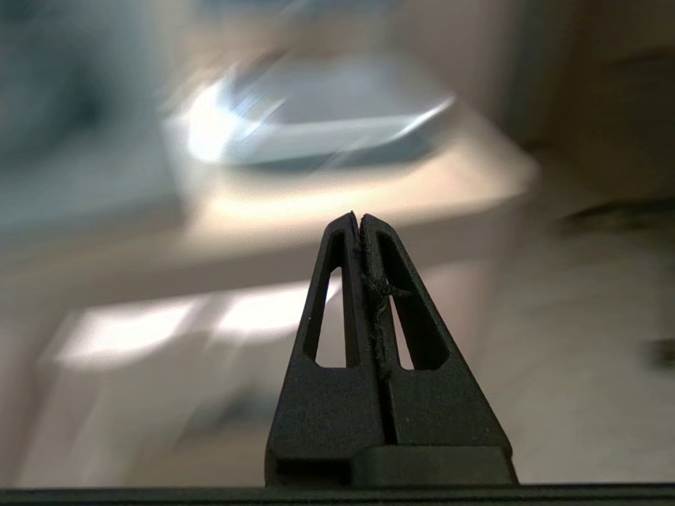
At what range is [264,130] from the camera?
619 mm

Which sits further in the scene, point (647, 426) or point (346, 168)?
point (647, 426)

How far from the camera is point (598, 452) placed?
49.65 inches

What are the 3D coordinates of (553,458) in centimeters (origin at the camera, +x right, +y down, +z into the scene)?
(57.5, 54.9, 124.0)

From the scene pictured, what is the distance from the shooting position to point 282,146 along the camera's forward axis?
624mm

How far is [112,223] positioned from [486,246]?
0.471 metres

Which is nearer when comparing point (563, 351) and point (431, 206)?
point (431, 206)

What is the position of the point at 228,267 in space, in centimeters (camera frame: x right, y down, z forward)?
(-13.5, 1.8, 55.7)

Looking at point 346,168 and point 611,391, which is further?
point 611,391

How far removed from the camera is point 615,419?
1341 millimetres

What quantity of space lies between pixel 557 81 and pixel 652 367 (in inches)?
58.16

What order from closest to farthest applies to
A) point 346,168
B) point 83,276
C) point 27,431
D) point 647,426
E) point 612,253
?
1. point 83,276
2. point 346,168
3. point 27,431
4. point 647,426
5. point 612,253

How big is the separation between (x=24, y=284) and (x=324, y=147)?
1.325 ft

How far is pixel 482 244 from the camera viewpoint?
610 millimetres

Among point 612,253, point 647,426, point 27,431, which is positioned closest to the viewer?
point 27,431

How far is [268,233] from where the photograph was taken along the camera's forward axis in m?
0.538

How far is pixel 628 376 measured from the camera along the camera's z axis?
1.457 m

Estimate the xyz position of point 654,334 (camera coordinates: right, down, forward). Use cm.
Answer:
(106.8, 27.5, 158.3)

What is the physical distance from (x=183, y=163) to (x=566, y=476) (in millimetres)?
1196

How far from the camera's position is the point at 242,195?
22.95 inches

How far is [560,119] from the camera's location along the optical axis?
7.907 ft

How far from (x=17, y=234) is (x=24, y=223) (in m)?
0.023

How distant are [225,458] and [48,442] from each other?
1.110ft
